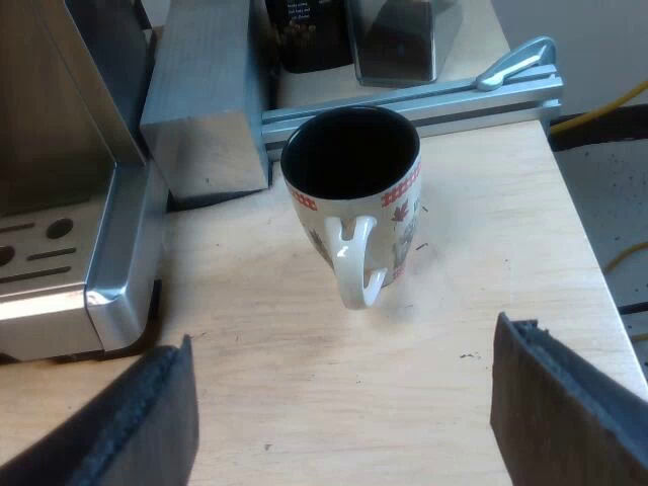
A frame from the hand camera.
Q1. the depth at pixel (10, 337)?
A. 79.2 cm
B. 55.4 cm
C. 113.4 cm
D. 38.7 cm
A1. D.

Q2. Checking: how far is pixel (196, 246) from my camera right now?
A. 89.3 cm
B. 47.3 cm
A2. B.

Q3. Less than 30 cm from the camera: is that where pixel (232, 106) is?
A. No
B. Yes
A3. A.

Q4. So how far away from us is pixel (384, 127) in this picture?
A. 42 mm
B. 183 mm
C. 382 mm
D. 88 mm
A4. C.

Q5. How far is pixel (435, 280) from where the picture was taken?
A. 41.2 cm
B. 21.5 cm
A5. A.

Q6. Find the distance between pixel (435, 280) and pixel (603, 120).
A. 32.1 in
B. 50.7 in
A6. B.

